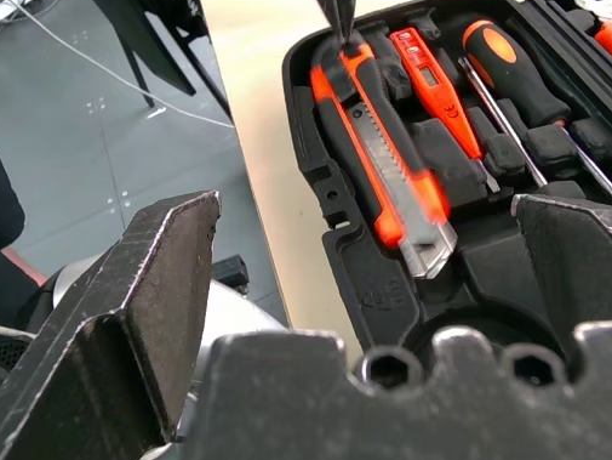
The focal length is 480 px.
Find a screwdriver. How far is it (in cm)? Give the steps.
Position in the image: (434, 89)
Edge pixels: (423, 104), (453, 89)
Span in the image = sqrt((453 - 423)^2 + (104 - 89)^2) = 34 px
Real span: about 1.7 cm
Depth = focal length * real span / span in the image = 480 * 1.7 / 34 = 24.0 cm
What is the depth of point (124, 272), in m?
0.064
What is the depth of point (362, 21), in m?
0.283
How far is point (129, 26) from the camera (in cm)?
98.5
